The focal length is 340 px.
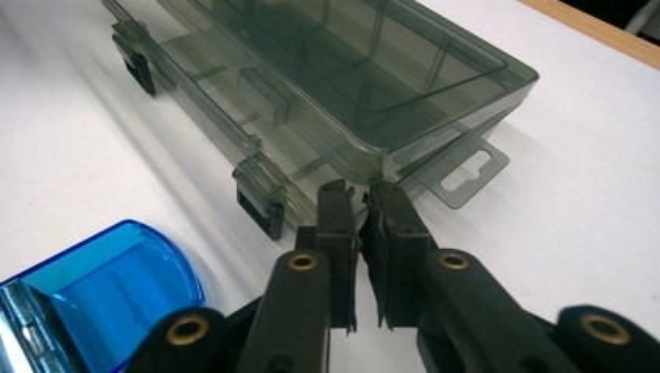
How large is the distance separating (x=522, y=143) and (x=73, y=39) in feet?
0.957

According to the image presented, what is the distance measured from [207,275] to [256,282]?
0.020 meters

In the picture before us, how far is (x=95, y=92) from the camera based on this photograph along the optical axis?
19.3cm

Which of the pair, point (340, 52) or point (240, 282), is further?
point (340, 52)

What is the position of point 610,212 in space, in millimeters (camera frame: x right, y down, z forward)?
(149, 14, 178)

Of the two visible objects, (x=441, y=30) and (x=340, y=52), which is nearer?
(x=441, y=30)

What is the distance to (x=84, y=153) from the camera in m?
0.167

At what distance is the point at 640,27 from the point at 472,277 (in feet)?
5.488

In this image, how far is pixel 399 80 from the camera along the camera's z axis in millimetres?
212

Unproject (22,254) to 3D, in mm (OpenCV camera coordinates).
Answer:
(-124, 27, 136)

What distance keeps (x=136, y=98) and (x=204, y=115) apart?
0.071 meters

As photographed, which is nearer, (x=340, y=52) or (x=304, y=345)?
(x=304, y=345)

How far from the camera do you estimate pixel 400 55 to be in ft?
0.677

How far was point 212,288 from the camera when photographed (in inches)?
5.31

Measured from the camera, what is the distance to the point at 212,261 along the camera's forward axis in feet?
0.464

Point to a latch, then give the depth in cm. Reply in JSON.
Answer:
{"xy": [260, 205], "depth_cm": 13.0}

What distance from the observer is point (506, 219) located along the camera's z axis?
0.168 meters

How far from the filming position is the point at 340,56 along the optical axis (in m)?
0.226
